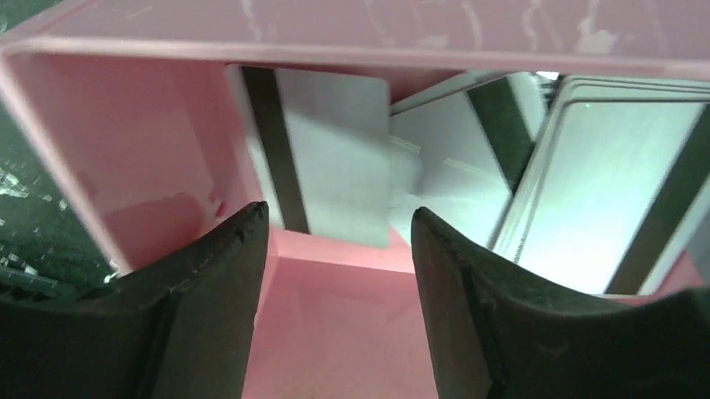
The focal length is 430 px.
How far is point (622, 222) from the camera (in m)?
0.149
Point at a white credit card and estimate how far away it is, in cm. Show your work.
Pixel: (315, 113)
Edge pixels: (251, 155), (389, 159)
Apparent size = sqrt((389 - 251)**2 + (159 - 155)**2) = 138 px
True size ~ 5.0 cm
Depth = focal length * true size / apparent size = 430 * 5.0 / 138 = 15.6 cm
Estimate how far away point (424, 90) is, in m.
0.132
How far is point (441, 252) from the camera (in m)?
0.101
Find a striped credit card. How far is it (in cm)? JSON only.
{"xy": [647, 141], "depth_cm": 12.8}
